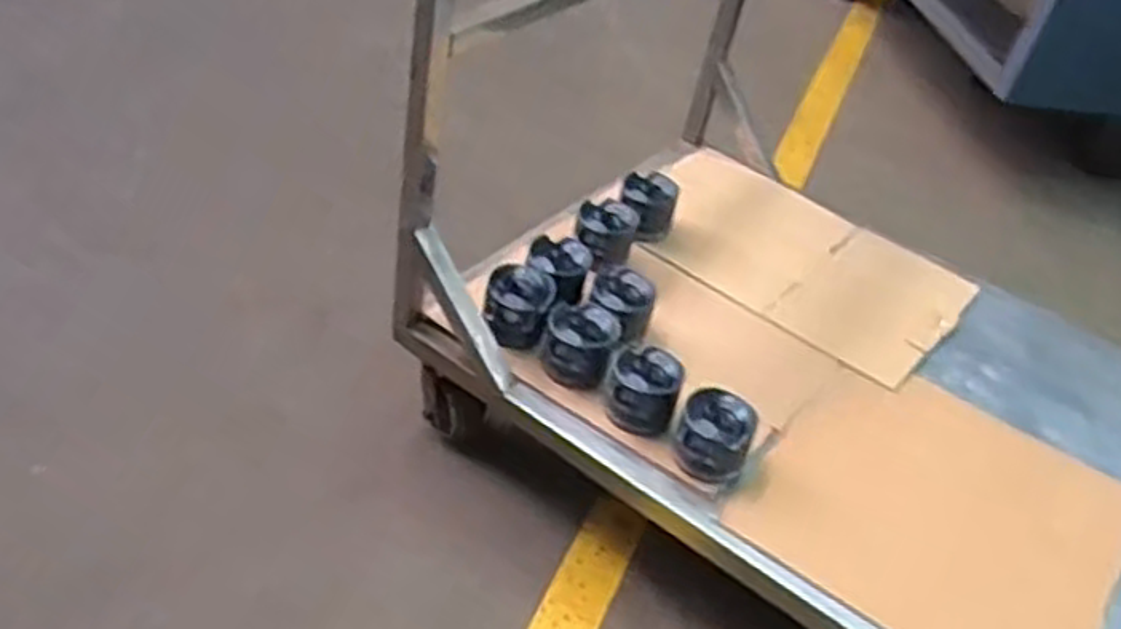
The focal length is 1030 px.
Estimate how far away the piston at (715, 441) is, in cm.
124.3
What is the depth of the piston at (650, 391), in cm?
129.1
